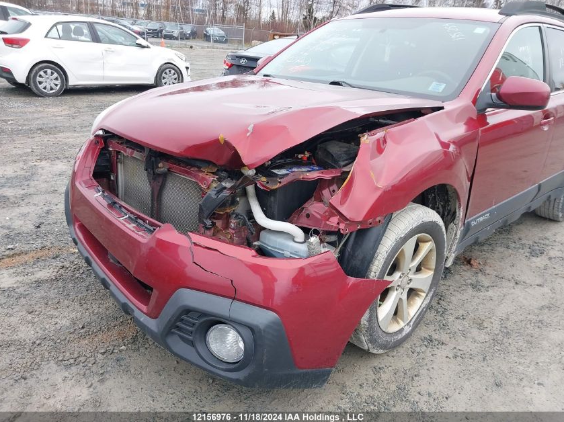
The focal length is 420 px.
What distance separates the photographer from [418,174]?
1.93m

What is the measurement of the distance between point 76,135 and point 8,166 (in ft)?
5.25

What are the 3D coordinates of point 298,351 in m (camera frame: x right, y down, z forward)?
(0.06, 0.56, 1.65)

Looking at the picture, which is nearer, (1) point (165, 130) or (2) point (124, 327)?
(1) point (165, 130)

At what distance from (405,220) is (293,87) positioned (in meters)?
1.11

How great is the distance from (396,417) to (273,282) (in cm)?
98

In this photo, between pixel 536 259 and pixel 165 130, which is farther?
pixel 536 259

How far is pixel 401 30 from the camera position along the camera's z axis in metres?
2.96

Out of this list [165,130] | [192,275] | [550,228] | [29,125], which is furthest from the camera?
[29,125]

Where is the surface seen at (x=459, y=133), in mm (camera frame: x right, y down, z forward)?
(948, -415, 2230)

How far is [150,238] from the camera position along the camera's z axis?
1822 mm

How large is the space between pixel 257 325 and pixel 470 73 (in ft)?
6.53

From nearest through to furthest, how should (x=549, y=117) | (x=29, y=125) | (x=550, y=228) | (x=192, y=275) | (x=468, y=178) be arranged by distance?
(x=192, y=275), (x=468, y=178), (x=549, y=117), (x=550, y=228), (x=29, y=125)

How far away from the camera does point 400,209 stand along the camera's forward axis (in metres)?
1.90

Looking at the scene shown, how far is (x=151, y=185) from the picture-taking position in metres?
2.17

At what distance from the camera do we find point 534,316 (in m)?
2.78

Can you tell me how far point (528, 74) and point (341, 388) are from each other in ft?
8.23

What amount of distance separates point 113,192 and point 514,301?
2807 millimetres

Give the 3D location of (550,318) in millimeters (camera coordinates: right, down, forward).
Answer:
(1775, 714, 2763)

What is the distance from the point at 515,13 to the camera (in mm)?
2922

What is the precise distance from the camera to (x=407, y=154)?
6.27 feet

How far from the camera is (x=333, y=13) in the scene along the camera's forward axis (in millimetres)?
41367

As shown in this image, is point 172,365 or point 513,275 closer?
point 172,365
